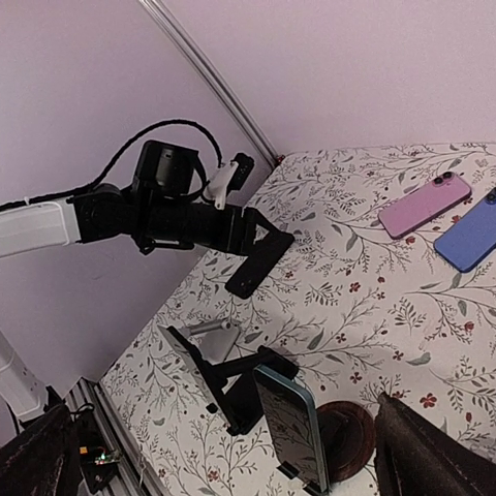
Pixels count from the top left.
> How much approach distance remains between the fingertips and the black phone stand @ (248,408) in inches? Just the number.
9.1
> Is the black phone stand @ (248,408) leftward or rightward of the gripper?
right
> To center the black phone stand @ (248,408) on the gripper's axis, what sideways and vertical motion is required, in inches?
right: 1.4, then down: 11.2
